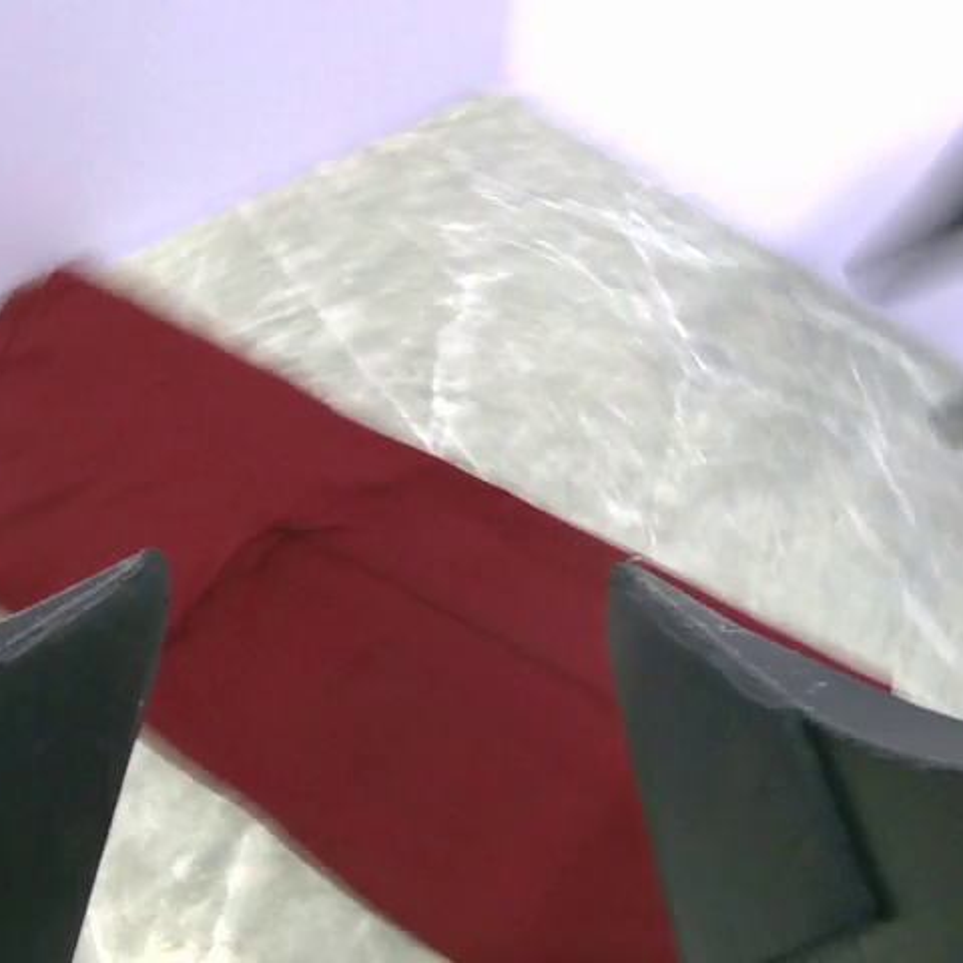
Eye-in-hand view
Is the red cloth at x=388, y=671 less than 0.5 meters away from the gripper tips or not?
Yes
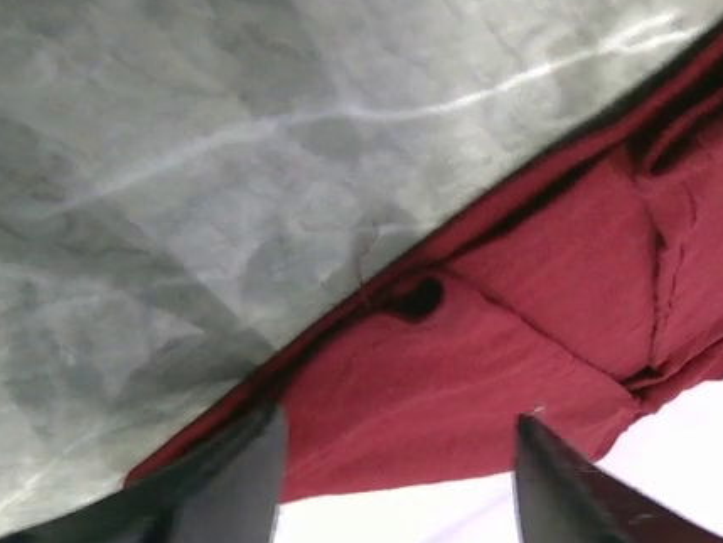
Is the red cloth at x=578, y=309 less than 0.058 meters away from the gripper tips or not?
No
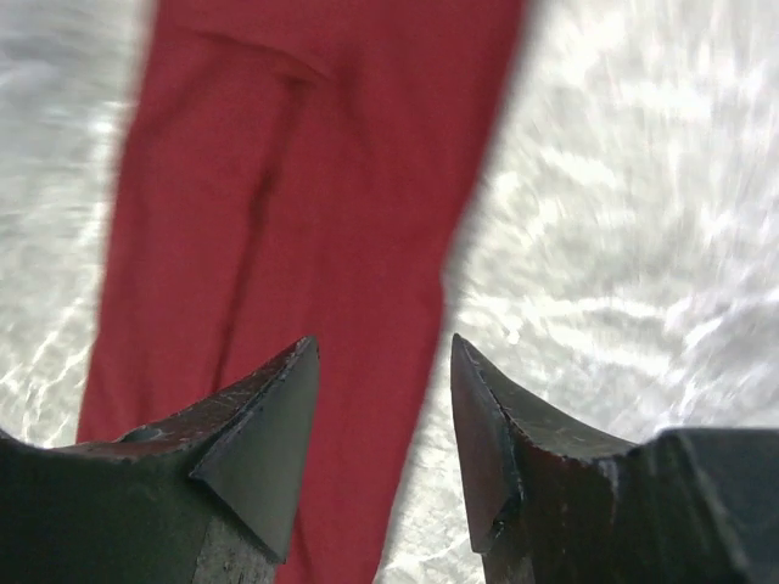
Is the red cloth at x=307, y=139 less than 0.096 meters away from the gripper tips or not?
No
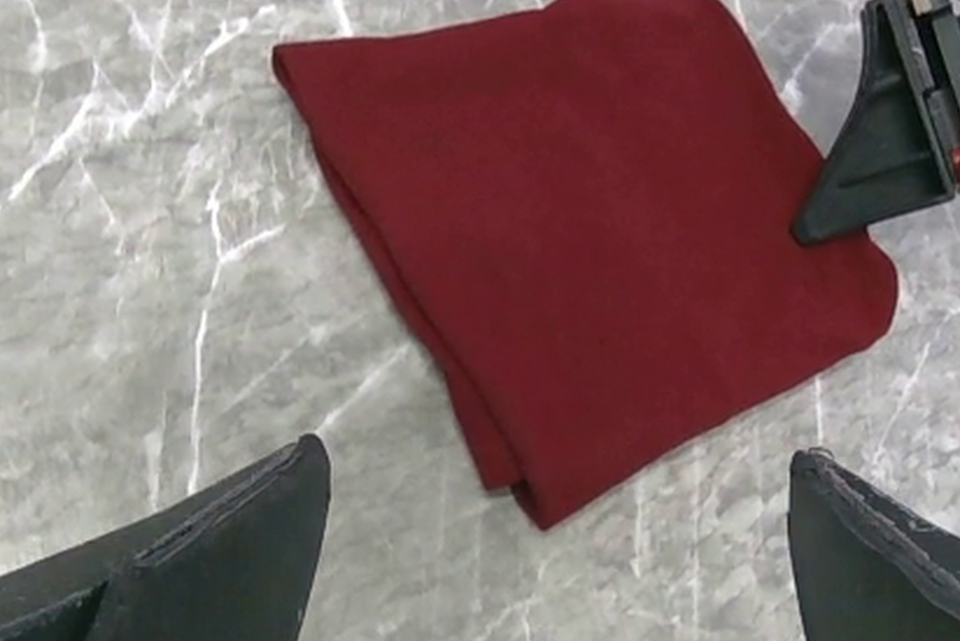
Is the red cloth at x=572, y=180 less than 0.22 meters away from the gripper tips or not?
No
